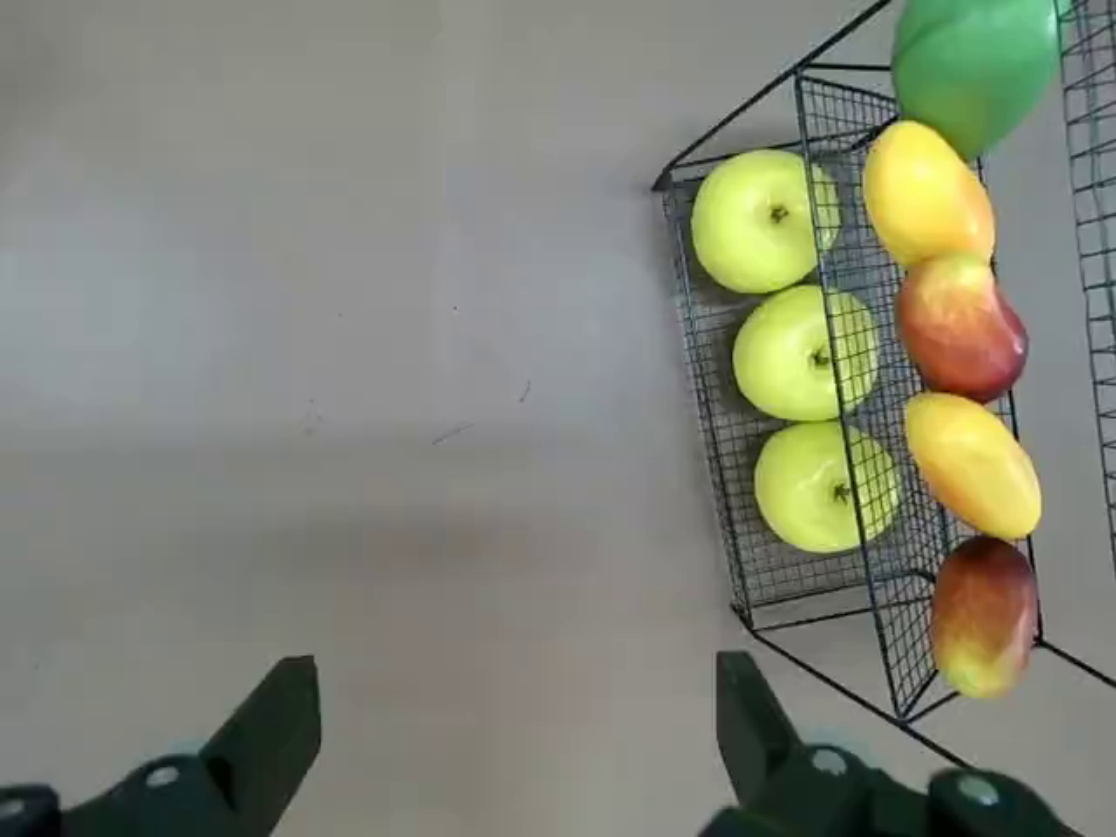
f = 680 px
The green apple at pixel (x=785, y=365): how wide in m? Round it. About 0.11 metres.
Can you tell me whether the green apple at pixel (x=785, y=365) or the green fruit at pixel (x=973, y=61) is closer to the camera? The green fruit.
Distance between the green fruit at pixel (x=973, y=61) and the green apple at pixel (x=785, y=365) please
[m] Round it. About 0.23 metres.
